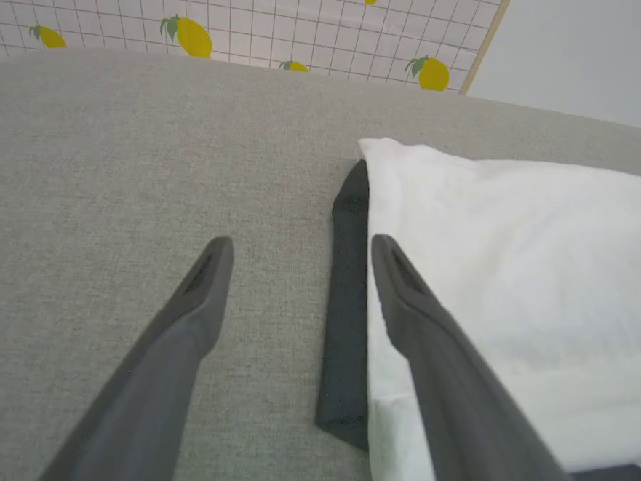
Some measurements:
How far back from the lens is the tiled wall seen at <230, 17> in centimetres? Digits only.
77
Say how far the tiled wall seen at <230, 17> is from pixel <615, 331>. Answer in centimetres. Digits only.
88
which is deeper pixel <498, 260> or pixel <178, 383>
pixel <498, 260>
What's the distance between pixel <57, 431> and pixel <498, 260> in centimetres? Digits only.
22
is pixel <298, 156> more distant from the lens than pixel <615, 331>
yes
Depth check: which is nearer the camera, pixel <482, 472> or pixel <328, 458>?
pixel <482, 472>
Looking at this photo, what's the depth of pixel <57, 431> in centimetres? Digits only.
13
